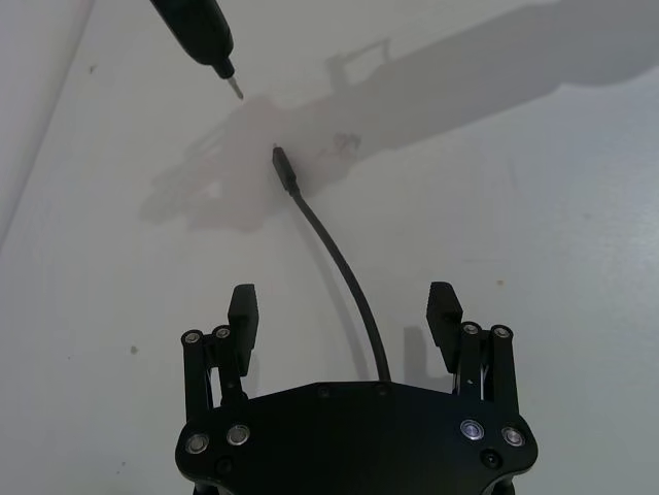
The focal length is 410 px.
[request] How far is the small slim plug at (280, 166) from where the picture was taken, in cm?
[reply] around 25.2 centimetres
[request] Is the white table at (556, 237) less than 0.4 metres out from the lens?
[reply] yes
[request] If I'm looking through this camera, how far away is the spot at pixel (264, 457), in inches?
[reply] around 3.7 inches
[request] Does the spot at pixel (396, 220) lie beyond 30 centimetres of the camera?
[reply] no
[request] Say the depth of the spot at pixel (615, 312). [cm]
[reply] around 17.3 centimetres
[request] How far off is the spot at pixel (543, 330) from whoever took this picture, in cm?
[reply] around 17.8 centimetres
